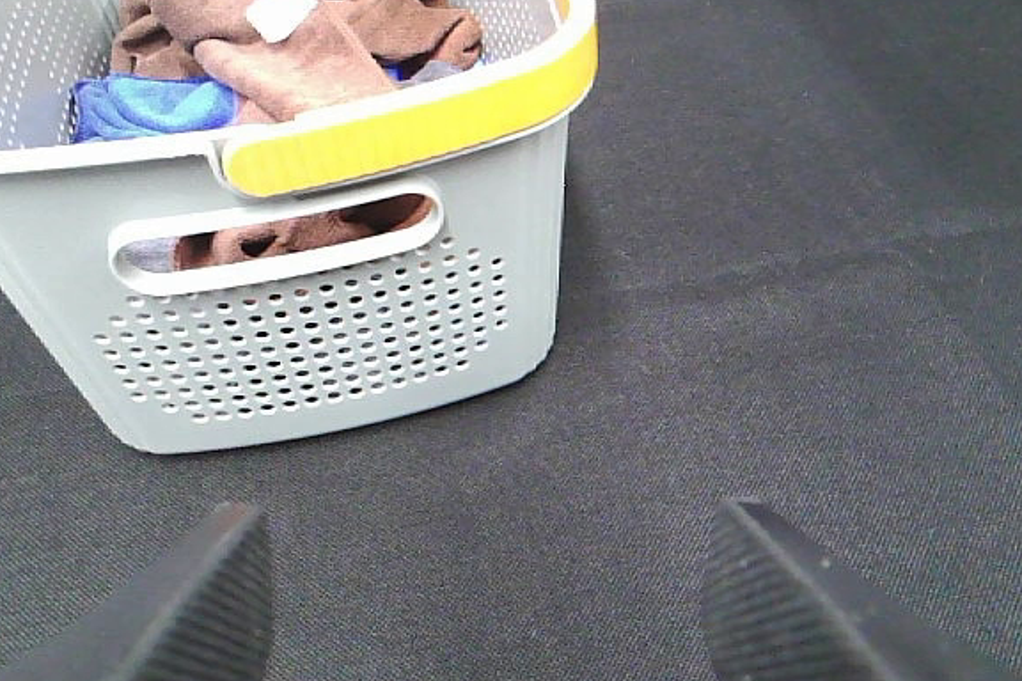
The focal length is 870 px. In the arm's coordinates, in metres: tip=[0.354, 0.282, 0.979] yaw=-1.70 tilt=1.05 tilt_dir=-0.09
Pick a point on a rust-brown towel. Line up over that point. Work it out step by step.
Rust-brown towel: pixel (302, 29)
Going straight down, the gripper lands: below the picture
Offset right in the picture ~ -0.101 m
Offset up in the picture ~ 0.365 m
Picture right, in the arm's axes = (cos(yaw), sin(yaw)) = (cos(-1.70), sin(-1.70)) = (-0.129, -0.992)
Picture up, in the arm's axes = (-sin(yaw), cos(yaw)) = (0.992, -0.129)
Move = offset right * picture right + offset up * picture up = -0.101 * (-0.129, -0.992) + 0.365 * (0.992, -0.129) = (0.375, 0.053) m
Target = tip + move = (0.354, 0.282) + (0.375, 0.053) = (0.729, 0.335) m
Distance to move = sqrt(0.375**2 + 0.053**2) = 0.379 m
Already lined up (within 0.02 m)? 0.379 >= 0.02, so no
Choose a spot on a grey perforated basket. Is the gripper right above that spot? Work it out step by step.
Grey perforated basket: pixel (329, 330)
Going straight down, the gripper lands: below the picture
Offset right in the picture ~ -0.071 m
Offset up in the picture ~ 0.178 m
Picture right, in the arm's axes = (cos(yaw), sin(yaw)) = (cos(-1.70), sin(-1.70)) = (-0.129, -0.992)
Picture up, in the arm's axes = (-sin(yaw), cos(yaw)) = (0.992, -0.129)
Move = offset right * picture right + offset up * picture up = -0.071 * (-0.129, -0.992) + 0.178 * (0.992, -0.129) = (0.186, 0.047) m
Target = tip + move = (0.354, 0.282) + (0.186, 0.047) = (0.540, 0.329) m
Distance to move = sqrt(0.186**2 + 0.047**2) = 0.192 m
Lined up (within 0.02 m)? 0.192 >= 0.02, so no
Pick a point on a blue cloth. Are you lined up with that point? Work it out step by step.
Blue cloth: pixel (153, 98)
Going straight down, the gripper lands: below the picture
Offset right in the picture ~ -0.190 m
Offset up in the picture ~ 0.357 m
Picture right, in the arm's axes = (cos(yaw), sin(yaw)) = (cos(-1.70), sin(-1.70)) = (-0.129, -0.992)
Picture up, in the arm's axes = (-sin(yaw), cos(yaw)) = (0.992, -0.129)
Move = offset right * picture right + offset up * picture up = -0.190 * (-0.129, -0.992) + 0.357 * (0.992, -0.129) = (0.379, 0.142) m
Target = tip + move = (0.354, 0.282) + (0.379, 0.142) = (0.733, 0.424) m
Distance to move = sqrt(0.379**2 + 0.142**2) = 0.405 m
Lined up (within 0.02 m)? 0.405 >= 0.02, so no
